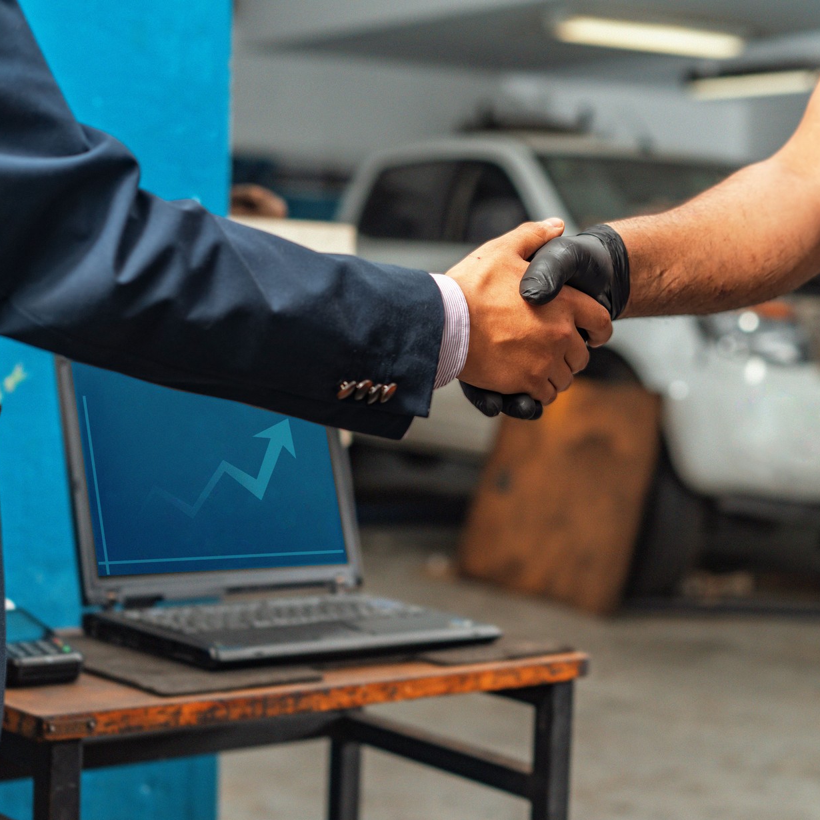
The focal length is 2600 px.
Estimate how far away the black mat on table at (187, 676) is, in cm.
258.0
